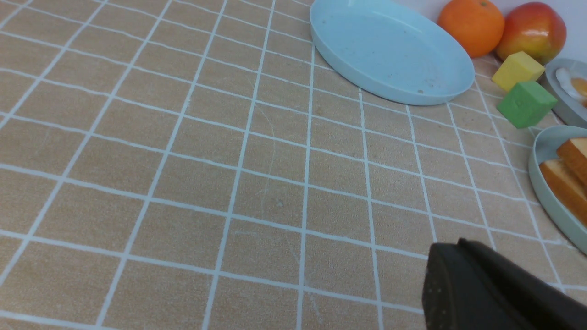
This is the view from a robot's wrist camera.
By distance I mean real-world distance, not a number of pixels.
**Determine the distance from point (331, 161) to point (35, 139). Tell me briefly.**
19.1 cm

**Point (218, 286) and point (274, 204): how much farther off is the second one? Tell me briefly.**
Depth difference is 4.8 cm.

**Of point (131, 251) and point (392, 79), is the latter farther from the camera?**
Yes

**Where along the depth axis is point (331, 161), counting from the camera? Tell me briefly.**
Somewhere near 30.8 cm.

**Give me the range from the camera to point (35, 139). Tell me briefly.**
24.4 cm, roughly.

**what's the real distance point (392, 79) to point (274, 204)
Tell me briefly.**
Estimated: 21.4 cm.

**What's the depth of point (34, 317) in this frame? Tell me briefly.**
Point (34, 317) sits about 18.0 cm away.

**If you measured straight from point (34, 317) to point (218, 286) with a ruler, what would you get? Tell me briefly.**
They're about 8.2 cm apart.

